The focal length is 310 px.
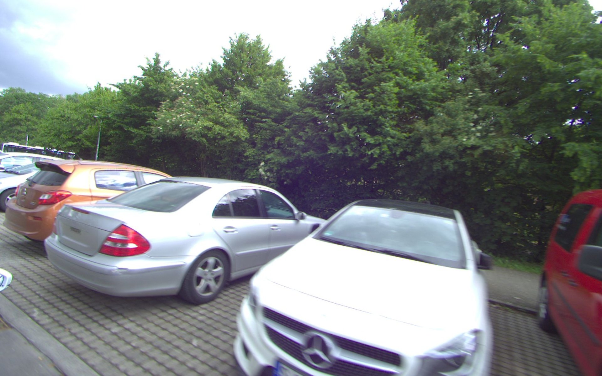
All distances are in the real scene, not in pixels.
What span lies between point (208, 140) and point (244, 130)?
144 inches

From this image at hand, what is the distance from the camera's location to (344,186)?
1230 cm

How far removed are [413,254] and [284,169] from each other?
318 inches

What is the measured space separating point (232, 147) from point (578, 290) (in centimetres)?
1227

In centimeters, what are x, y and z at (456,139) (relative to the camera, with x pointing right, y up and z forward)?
(471, 168, 945)

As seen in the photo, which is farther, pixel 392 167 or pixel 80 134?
pixel 80 134

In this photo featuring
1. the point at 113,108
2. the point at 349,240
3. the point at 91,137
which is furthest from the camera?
the point at 91,137

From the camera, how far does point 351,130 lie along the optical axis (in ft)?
30.7

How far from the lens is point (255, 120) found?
13.9 meters

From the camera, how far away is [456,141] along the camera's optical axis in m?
9.01

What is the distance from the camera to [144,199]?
394 cm

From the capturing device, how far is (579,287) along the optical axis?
9.33 feet

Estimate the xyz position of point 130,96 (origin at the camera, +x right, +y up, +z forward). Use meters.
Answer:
(-9.63, 5.42, 17.39)

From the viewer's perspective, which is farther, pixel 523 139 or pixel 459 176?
pixel 459 176

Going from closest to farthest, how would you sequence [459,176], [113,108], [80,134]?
[459,176]
[113,108]
[80,134]

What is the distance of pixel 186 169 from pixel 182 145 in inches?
55.2

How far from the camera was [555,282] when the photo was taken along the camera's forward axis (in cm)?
376

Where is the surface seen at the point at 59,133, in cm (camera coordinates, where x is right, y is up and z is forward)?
(-1576, 391, 2011)

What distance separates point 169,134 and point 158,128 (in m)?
0.76

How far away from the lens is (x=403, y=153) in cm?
1032

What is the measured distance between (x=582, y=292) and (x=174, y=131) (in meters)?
15.5

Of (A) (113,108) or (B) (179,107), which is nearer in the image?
(B) (179,107)

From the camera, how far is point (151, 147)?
1587 cm
